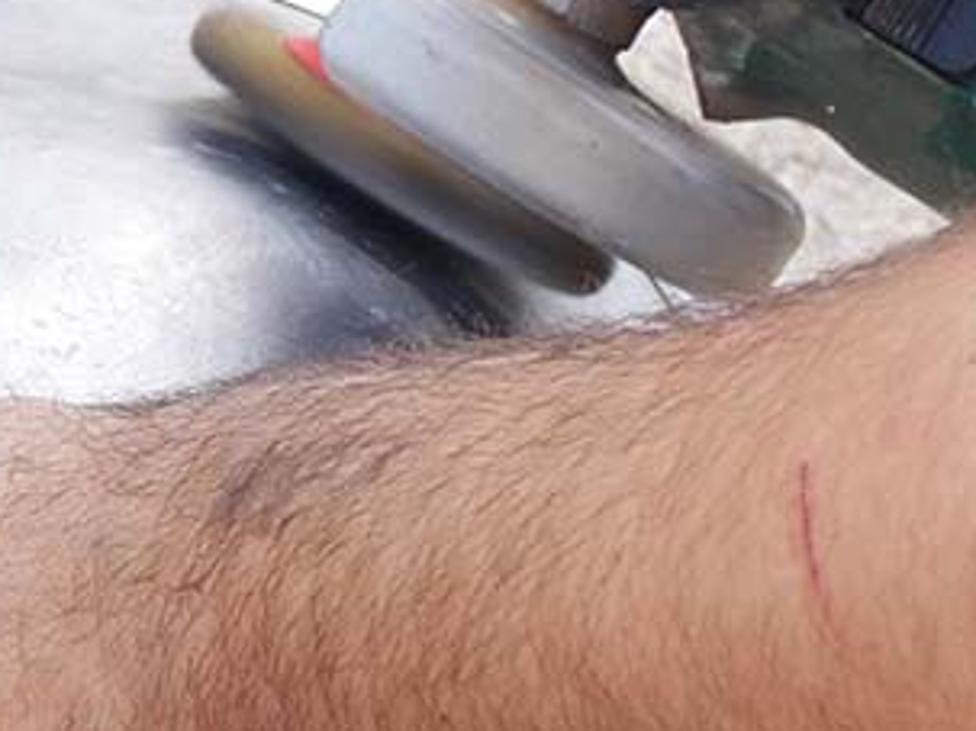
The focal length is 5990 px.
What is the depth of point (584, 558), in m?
1.04
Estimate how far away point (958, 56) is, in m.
1.28
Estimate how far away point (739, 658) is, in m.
1.02
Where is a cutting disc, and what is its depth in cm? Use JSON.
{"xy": [381, 149], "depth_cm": 129.0}
